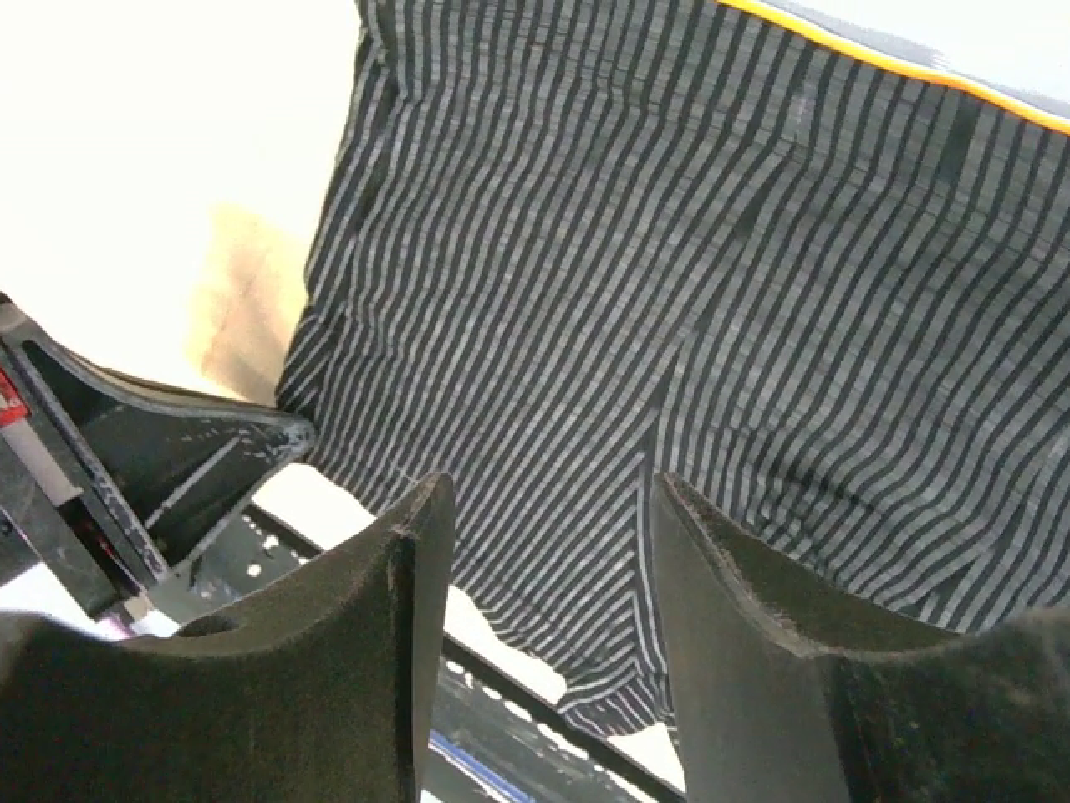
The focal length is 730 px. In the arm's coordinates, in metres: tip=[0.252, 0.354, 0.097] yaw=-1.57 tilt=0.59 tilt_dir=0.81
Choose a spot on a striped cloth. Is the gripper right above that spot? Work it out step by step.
Striped cloth: at (706, 258)
Spot straight below the gripper: (677, 342)
Gap right in the picture: about 0.006 m
Gap up in the picture: about 0.026 m
Picture right, in the arm's axes = (cos(yaw), sin(yaw)) = (cos(-1.57), sin(-1.57)) = (0.001, -1.000)
Picture up, in the arm's axes = (-sin(yaw), cos(yaw)) = (1.000, 0.001)
Move = gap right * picture right + gap up * picture up = 0.006 * (0.001, -1.000) + 0.026 * (1.000, 0.001) = (0.026, -0.006) m
Goal = tip + move = (0.252, 0.354) + (0.026, -0.006) = (0.278, 0.348) m
Length of the move = sqrt(0.026^2 + (-0.006)^2) = 0.027 m
Lined up (within 0.02 m)? 0.027 >= 0.02, so no
